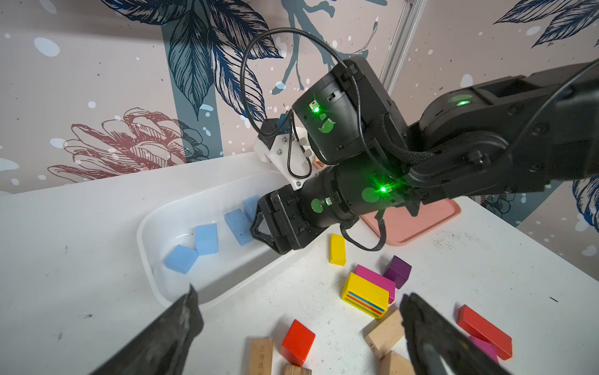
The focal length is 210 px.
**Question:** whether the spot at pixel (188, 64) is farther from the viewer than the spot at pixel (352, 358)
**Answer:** yes

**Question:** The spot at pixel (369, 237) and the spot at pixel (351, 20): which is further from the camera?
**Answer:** spot at pixel (351, 20)

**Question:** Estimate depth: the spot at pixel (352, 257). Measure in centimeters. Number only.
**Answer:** 36.5

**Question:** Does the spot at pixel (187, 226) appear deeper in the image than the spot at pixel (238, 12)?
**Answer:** no

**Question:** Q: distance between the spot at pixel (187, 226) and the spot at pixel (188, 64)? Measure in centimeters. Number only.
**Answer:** 29.8

